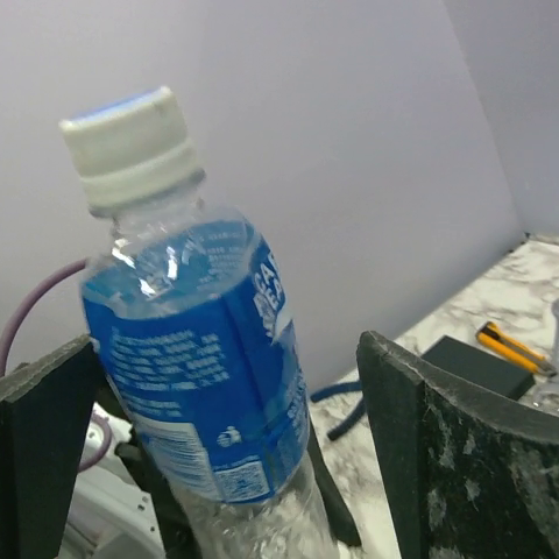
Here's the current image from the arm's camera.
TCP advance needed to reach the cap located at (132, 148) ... 2.5 centimetres.
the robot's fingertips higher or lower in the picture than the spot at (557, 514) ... Higher.
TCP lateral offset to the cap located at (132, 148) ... 2.5 centimetres left.
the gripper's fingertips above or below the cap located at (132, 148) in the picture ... Below.
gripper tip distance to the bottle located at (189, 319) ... 3.3 centimetres.
